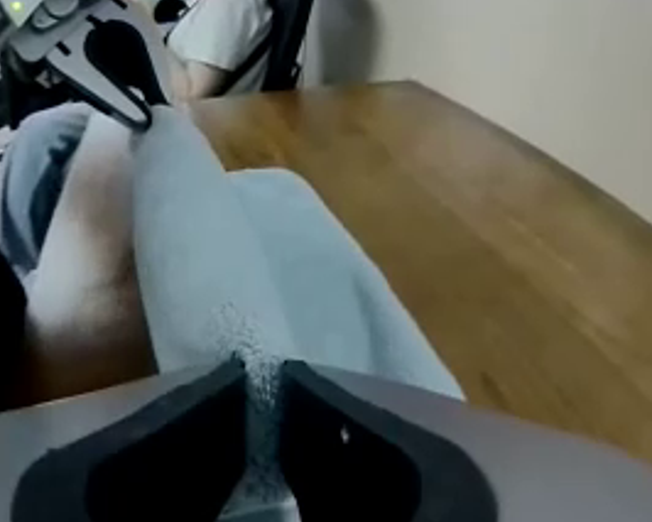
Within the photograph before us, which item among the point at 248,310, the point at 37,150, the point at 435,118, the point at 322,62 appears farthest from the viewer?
the point at 322,62

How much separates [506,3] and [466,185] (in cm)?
29.9

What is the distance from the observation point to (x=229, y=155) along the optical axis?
15.83 inches

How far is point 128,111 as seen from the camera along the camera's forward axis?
24.5cm

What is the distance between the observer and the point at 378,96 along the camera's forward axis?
0.578 meters

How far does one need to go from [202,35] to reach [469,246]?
27.38 inches

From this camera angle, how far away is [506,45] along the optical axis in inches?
18.13

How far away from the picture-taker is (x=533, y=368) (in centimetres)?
23.3

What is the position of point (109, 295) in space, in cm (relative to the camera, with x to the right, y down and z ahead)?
(-15.2, 3.0, 23.8)

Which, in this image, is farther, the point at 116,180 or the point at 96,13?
the point at 116,180

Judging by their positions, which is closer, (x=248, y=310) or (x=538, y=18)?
(x=248, y=310)

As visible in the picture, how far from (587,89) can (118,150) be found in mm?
574

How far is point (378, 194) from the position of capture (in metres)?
0.364

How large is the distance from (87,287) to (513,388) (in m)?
0.293

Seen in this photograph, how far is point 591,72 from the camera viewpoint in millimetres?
366

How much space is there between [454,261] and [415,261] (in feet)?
0.110

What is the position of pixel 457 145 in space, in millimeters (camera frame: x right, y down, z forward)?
(173, -143, 460)

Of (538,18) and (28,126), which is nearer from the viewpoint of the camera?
(538,18)

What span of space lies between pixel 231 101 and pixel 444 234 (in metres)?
0.396

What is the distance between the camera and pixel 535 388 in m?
0.223

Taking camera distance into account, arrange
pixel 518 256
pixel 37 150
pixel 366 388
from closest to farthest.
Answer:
pixel 366 388, pixel 518 256, pixel 37 150

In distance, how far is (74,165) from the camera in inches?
13.90

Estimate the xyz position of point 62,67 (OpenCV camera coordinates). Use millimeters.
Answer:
(-194, -139, 205)
